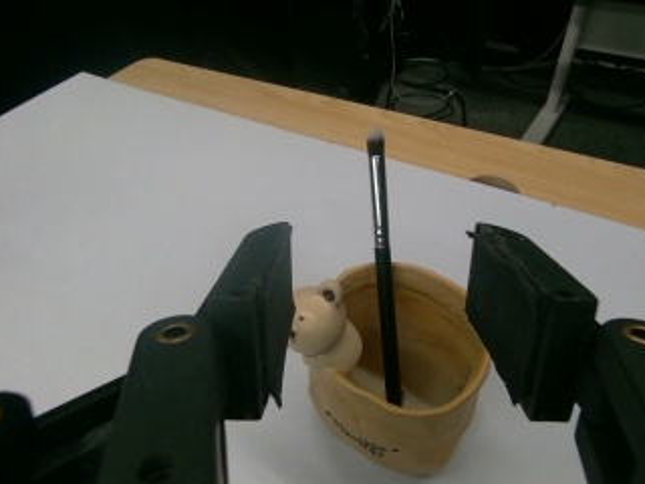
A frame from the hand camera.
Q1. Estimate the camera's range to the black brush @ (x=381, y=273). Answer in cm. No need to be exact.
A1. 19 centimetres

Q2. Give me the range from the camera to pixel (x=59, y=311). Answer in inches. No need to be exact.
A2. 12 inches

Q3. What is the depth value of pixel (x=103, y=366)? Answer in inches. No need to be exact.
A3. 11 inches

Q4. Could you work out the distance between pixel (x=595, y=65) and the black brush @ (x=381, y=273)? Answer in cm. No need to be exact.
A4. 200 centimetres

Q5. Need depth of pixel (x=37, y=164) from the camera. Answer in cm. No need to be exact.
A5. 45 centimetres

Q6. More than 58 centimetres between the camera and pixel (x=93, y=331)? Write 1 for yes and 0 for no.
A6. 0

